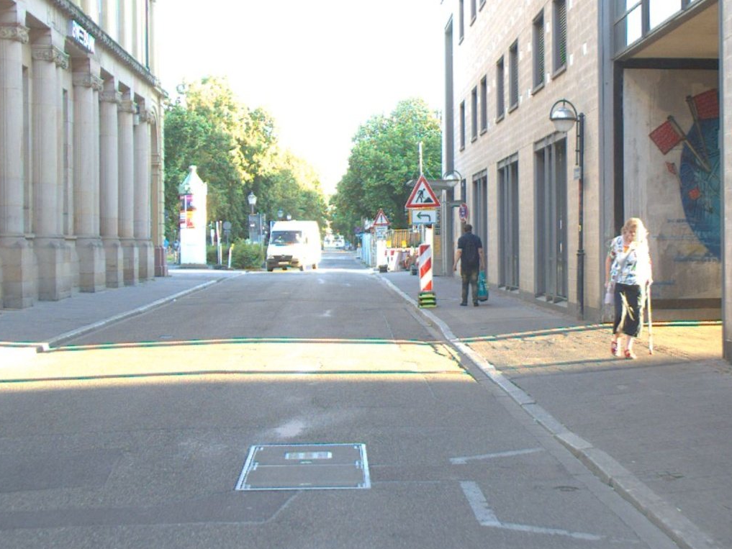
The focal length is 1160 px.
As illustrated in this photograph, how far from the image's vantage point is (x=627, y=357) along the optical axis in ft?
45.7

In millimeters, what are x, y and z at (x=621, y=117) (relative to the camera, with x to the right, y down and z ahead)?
(4252, -2493, 19051)

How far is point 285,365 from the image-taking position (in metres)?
14.6

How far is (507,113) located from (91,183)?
39.6 feet

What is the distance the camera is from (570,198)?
859 inches

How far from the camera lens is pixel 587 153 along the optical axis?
2021cm

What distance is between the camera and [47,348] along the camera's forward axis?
61.3 ft

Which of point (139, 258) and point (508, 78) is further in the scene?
point (139, 258)

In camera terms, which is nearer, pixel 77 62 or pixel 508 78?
pixel 508 78

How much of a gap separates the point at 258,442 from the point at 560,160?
52.9ft

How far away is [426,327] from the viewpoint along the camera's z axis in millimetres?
21874

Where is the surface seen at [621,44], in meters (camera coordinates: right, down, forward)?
(4.21, -3.60, 18.81)

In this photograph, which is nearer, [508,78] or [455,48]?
[508,78]

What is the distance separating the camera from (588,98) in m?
20.2

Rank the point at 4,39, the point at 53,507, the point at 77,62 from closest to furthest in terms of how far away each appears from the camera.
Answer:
1. the point at 53,507
2. the point at 4,39
3. the point at 77,62

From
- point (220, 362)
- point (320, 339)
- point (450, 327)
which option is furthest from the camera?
point (450, 327)

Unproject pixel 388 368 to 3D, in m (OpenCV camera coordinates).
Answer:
(0.28, 1.11, 14.44)

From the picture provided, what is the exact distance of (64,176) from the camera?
2990 centimetres

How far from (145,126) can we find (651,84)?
2691cm

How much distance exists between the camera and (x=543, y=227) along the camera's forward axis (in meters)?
25.7

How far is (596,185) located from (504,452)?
11.6 m

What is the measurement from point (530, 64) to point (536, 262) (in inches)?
171

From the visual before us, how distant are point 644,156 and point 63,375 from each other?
997 cm
